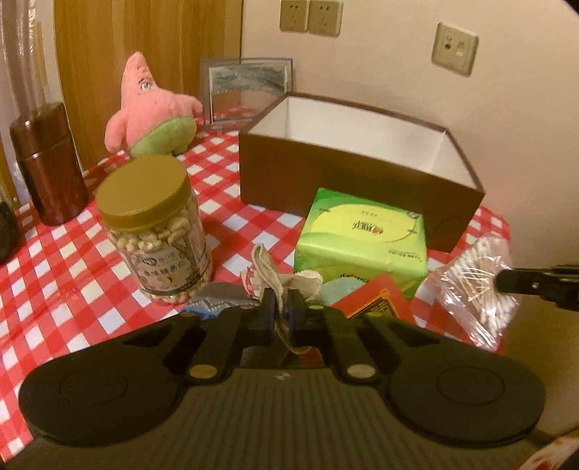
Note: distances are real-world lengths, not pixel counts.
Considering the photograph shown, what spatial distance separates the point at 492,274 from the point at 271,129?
410 millimetres

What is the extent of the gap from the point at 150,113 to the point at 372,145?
44.5 cm

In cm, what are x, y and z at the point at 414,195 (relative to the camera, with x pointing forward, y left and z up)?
(31.6, -16.9, 4.3)

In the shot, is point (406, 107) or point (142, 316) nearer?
point (142, 316)

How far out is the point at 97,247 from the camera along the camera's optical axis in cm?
32.3

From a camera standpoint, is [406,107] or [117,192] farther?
[406,107]

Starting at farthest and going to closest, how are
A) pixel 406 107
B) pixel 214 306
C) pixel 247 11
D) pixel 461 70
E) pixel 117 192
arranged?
pixel 247 11, pixel 406 107, pixel 461 70, pixel 214 306, pixel 117 192

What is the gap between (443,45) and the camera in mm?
353

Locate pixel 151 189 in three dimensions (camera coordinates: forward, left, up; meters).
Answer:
(0.212, 0.113, 0.034)

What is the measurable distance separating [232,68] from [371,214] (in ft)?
1.589

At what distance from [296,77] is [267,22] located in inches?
7.27

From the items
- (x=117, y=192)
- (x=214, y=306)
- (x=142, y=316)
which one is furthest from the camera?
(x=142, y=316)

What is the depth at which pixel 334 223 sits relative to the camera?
268 millimetres

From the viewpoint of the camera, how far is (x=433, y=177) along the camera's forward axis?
0.954 feet

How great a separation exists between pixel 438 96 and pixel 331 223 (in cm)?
40.1

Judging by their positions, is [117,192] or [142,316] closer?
[117,192]

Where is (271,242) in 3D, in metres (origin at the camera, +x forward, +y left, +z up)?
(0.359, 0.015, -0.017)

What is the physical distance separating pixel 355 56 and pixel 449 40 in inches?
8.53

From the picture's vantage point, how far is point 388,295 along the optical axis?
0.732 feet

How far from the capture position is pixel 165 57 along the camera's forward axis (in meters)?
0.493

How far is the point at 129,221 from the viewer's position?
195mm

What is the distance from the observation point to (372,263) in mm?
241

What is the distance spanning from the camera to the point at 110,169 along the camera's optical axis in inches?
18.51
